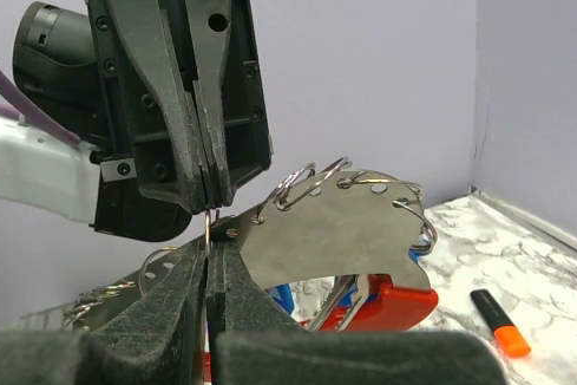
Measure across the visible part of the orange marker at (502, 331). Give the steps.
True span ≈ 10.0 cm
Endpoints: (474, 290), (520, 357)
Apparent span = sqrt((520 - 474)^2 + (357 - 290)^2) = 81 px
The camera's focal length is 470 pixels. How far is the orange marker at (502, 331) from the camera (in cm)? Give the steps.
Depth = focal length * true span / apparent span = 470 * 10.0 / 81 = 58.0 cm
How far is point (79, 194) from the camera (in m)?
0.303
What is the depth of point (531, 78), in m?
0.674
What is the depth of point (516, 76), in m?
0.699
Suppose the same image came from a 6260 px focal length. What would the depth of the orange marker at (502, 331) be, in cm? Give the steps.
Depth = focal length * true span / apparent span = 6260 * 10.0 / 81 = 772.8 cm
